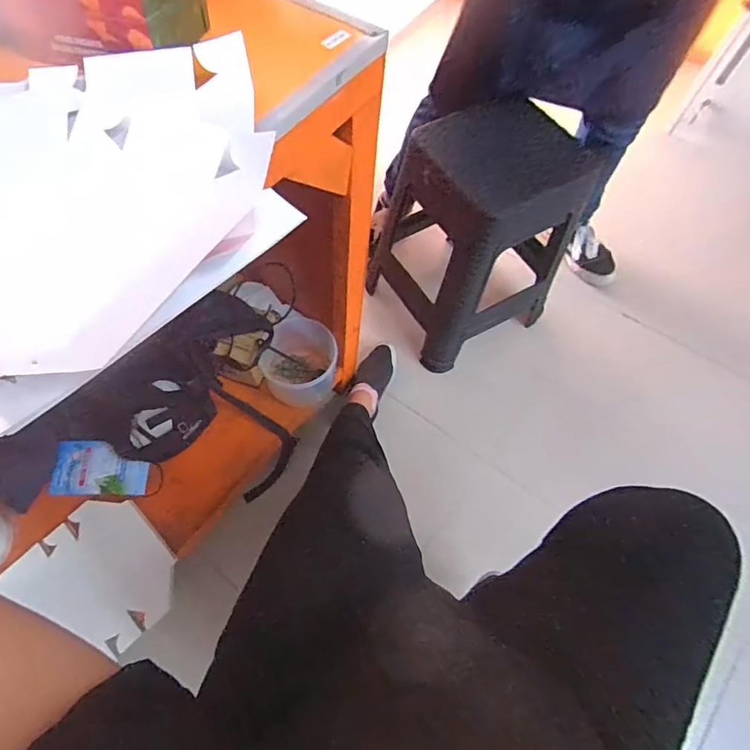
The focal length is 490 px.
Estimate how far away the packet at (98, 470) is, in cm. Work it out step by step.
Edges: (53, 468), (149, 471)
Real size ~ 20.8 cm
Apparent size = sqrt((149 - 53)**2 + (471 - 468)**2) = 96 px
Distance from the camera = focal length * real size / apparent size = 490 * 20.8 / 96 = 106.2 cm
